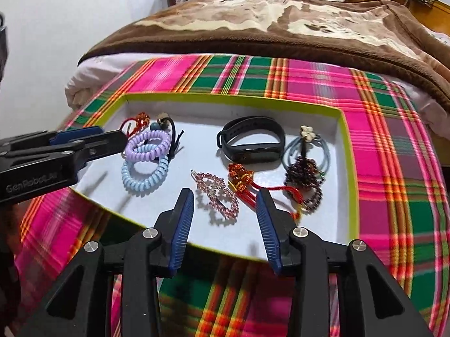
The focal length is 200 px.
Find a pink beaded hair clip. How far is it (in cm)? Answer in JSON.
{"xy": [209, 183], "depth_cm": 17.4}
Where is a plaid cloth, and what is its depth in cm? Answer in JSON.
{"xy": [221, 302], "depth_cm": 11.0}
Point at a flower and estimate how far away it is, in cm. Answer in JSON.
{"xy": [307, 133], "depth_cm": 18.6}
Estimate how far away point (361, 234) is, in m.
0.125
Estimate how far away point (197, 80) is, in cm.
31.0
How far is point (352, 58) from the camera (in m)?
0.368
